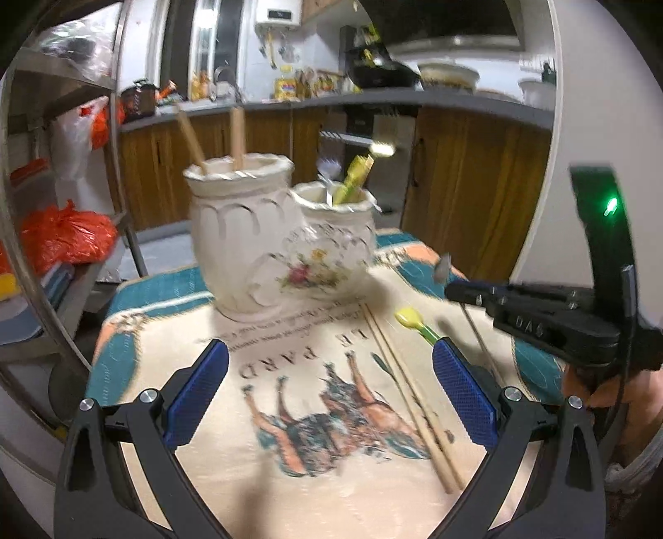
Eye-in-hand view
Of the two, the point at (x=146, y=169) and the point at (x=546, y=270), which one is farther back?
The point at (x=146, y=169)

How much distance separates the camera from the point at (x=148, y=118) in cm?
97.2 centimetres

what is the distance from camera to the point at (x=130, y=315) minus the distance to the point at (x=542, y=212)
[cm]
-8.9 centimetres

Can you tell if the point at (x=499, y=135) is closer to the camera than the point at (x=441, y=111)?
Yes

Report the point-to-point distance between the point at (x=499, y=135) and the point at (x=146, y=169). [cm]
164.5 centimetres

